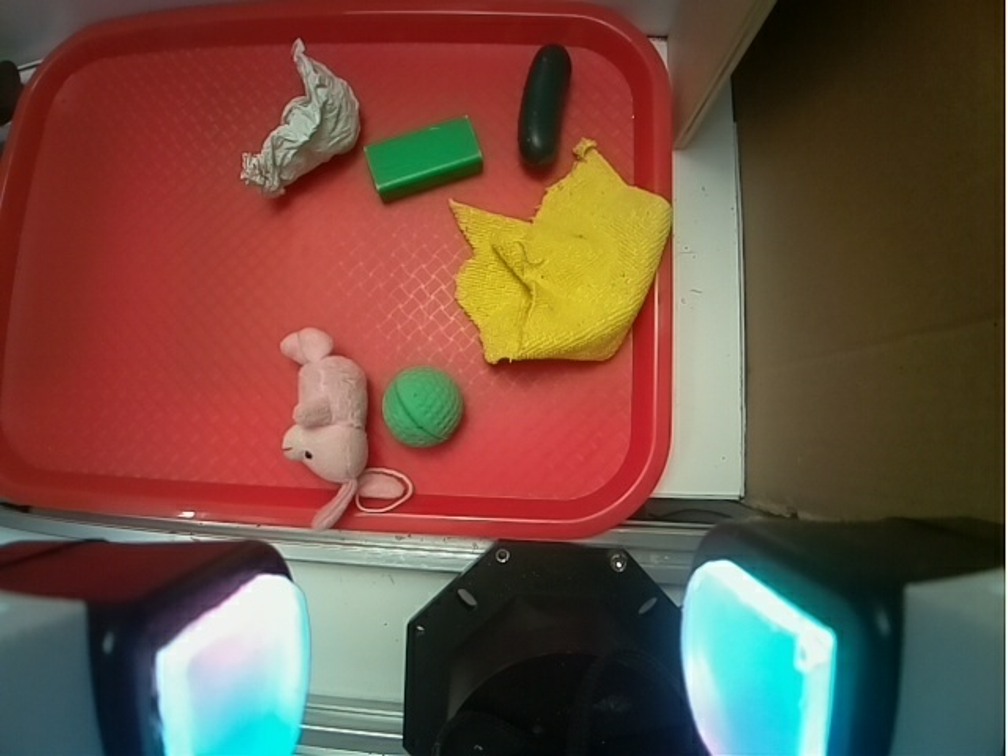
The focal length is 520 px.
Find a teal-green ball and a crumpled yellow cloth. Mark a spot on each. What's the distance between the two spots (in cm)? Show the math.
Teal-green ball: pixel (422, 407), depth: about 24.0 cm
Crumpled yellow cloth: pixel (559, 270), depth: about 25.3 cm
Gap in the image plane: about 9.3 cm
Depth gap = 25.3 - 24.0 = 1.3 cm
Total distance = sqrt(gap in the image plane^2 + depth gap^2) = sqrt(9.3^2 + 1.3^2) = 9.4 cm
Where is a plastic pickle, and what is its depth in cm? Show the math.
Pixel: (546, 103)
Edges: (521, 102), (564, 110)
Apparent span = sqrt((564 - 521)^2 + (110 - 102)^2) = 44 px
Real span: about 2.3 cm
Depth = focal length * real span / apparent span = 520 * 2.3 / 44 = 27.2 cm
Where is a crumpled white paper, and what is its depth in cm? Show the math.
Pixel: (304, 136)
Edges: (279, 194), (333, 75)
Apparent span = sqrt((333 - 279)^2 + (194 - 75)^2) = 131 px
Real span: about 6.7 cm
Depth = focal length * real span / apparent span = 520 * 6.7 / 131 = 26.6 cm
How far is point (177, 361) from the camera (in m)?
0.272
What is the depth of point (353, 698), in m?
0.260
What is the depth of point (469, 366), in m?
0.266
